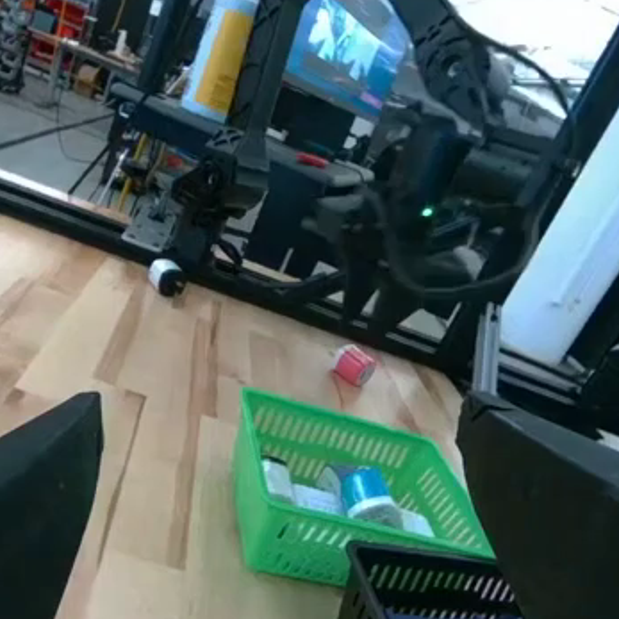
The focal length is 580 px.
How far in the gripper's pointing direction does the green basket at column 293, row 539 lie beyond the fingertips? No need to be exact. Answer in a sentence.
Depth-wise, along the approach, the green basket at column 293, row 539 lies in front of the fingers by 145 mm.
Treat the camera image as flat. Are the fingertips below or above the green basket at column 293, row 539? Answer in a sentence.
The fingertips appear above the green basket at column 293, row 539 in the camera image.
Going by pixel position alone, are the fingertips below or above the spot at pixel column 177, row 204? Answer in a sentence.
The fingertips appear below the spot at pixel column 177, row 204 in the image.
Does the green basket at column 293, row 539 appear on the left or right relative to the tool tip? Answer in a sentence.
The side of the gripper that the green basket at column 293, row 539 is on is the right.
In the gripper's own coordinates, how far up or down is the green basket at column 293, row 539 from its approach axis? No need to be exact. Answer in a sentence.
Relative to where the jaws point in the wrist view, the green basket at column 293, row 539 is 157 mm down.
